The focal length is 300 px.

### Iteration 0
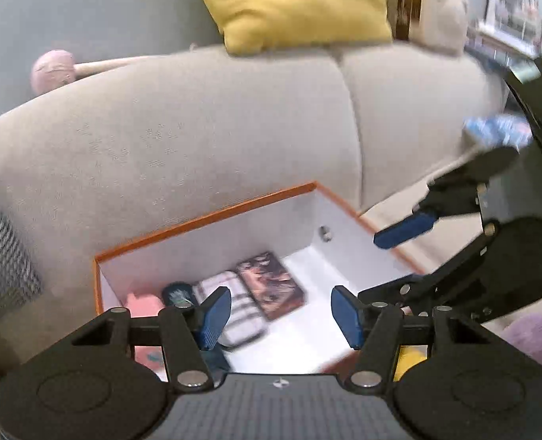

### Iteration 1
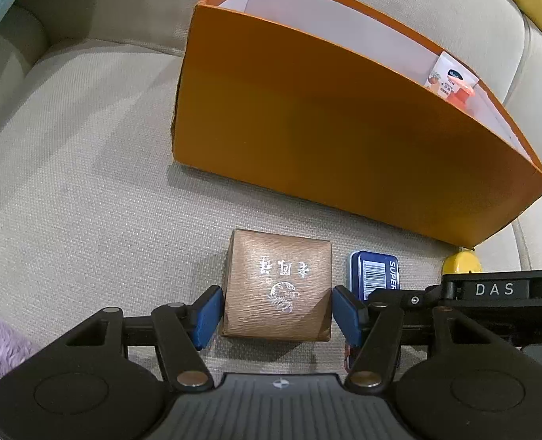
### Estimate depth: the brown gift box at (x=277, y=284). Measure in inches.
5.5

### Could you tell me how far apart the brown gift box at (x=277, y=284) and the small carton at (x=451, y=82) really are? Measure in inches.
12.2

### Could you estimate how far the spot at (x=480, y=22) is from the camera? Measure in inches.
10.8

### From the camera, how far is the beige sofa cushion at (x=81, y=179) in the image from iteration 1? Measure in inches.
7.2

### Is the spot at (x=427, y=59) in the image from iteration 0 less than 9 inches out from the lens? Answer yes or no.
no

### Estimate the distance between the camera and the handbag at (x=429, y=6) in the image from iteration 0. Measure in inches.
19.3

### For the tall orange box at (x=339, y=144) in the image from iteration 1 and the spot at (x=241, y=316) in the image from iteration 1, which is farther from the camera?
tall orange box at (x=339, y=144) in the image from iteration 1

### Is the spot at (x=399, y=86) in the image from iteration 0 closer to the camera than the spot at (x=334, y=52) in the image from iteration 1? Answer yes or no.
no

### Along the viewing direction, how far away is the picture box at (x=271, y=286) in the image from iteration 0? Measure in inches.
13.3

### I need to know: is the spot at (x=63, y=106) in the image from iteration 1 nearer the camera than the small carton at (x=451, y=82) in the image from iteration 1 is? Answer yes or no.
yes

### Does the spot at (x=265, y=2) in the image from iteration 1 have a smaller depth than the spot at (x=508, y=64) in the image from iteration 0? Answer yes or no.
yes

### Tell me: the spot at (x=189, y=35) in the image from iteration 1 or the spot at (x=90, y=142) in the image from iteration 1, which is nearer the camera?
spot at (x=189, y=35) in the image from iteration 1

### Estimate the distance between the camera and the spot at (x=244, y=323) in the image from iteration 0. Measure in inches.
12.0

